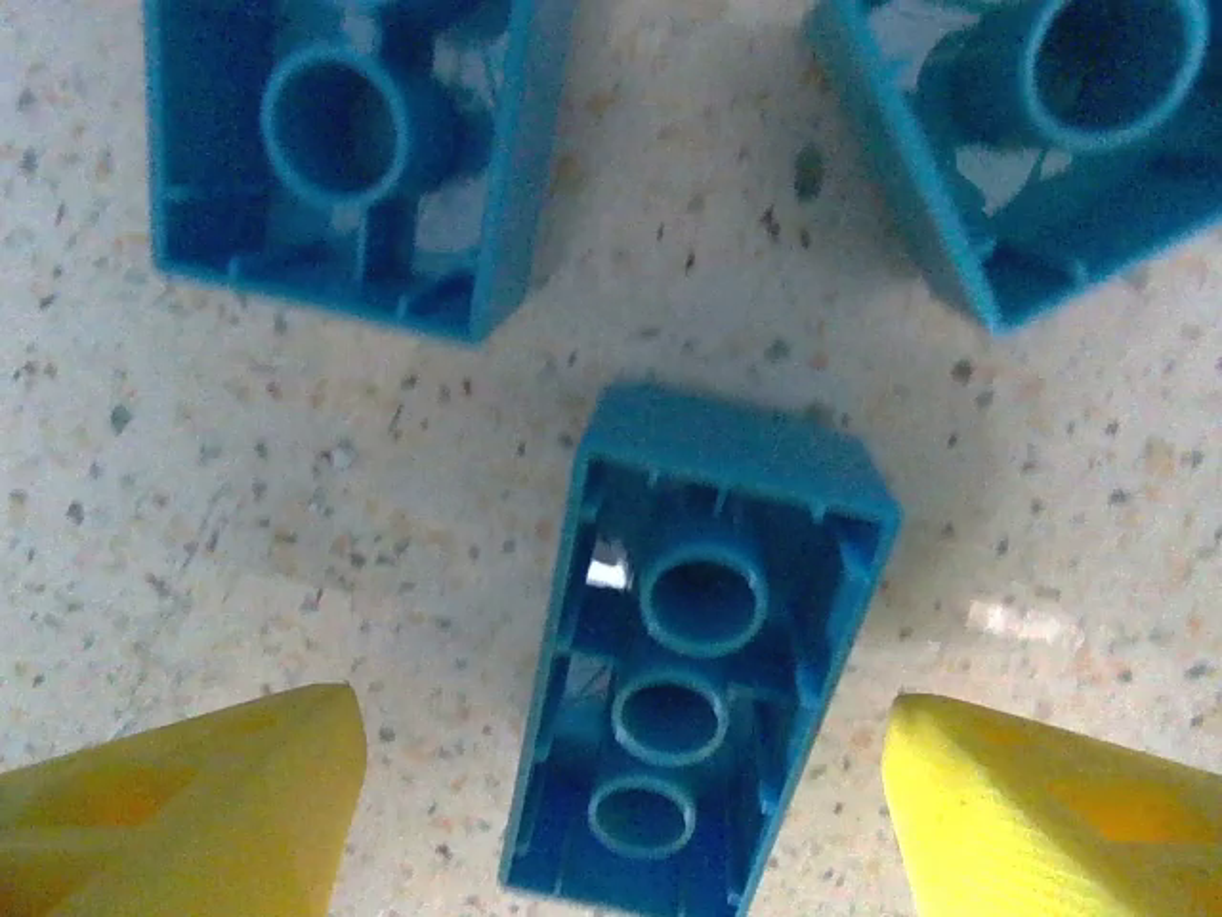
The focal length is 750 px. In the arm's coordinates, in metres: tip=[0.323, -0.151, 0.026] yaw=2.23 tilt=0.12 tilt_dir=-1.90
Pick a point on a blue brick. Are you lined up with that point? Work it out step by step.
Blue brick: at (695, 736)
Going straight down, the gripper lands at: (621, 730)
Gap right in the image ~ 0.009 m
Gap up in the image ~ 0.005 m
Image right, in the arm's axes = (cos(yaw), sin(yaw)) = (cos(2.23), sin(2.23)) = (-0.612, 0.790)
Image up, in the arm's axes = (-sin(yaw), cos(yaw)) = (-0.790, -0.612)
Move = gap right * image right + gap up * image up = 0.009 * (-0.612, 0.790) + 0.005 * (-0.790, -0.612) = (-0.009, 0.004) m
Goal = tip + move = (0.323, -0.151) + (-0.009, 0.004) = (0.314, -0.147) m
Length of the move = sqrt((-0.009)**2 + 0.004**2) = 0.010 m
Lined up (within 0.02 m)? 0.010 < 0.02, so yes
